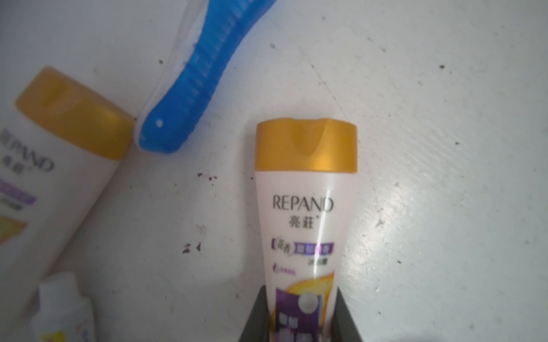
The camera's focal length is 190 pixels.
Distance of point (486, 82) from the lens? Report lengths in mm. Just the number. 95
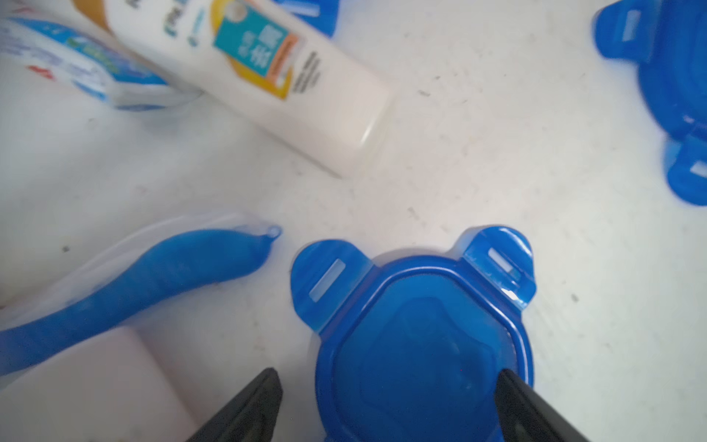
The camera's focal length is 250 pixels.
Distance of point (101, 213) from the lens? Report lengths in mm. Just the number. 95
